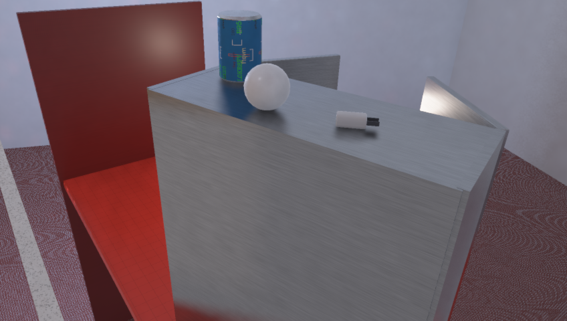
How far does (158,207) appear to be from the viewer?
134.9 cm

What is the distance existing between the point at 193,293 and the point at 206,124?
1.285 feet

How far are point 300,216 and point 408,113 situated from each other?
0.223 metres

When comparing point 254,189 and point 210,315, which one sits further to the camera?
point 210,315

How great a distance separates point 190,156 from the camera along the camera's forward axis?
27.07 inches

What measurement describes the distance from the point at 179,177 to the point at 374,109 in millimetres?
344

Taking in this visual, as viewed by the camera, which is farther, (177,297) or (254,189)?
(177,297)

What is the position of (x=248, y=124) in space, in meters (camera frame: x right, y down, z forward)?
(-0.048, -0.049, 0.584)

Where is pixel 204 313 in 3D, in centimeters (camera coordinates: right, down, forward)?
(-16.0, 31.0, 85.5)

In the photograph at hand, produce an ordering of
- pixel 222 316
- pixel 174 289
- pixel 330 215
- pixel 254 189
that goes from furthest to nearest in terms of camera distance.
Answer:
pixel 174 289, pixel 222 316, pixel 254 189, pixel 330 215

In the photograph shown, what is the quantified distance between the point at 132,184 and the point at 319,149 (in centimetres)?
110.1

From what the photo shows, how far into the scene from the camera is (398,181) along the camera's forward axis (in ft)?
1.579

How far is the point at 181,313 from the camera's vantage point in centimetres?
91.2

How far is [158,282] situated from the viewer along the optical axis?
1.065 m

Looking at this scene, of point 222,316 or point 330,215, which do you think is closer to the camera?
point 330,215

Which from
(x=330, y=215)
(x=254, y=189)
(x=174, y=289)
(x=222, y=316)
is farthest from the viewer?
(x=174, y=289)

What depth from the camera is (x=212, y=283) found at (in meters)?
0.793

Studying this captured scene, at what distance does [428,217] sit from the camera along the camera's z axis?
0.476 m

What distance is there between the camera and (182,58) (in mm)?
1552

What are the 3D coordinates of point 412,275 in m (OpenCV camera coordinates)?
(0.158, 0.141, 0.519)

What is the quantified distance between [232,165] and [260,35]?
232mm

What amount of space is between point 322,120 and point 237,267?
0.304 meters

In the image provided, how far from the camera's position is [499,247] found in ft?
7.978
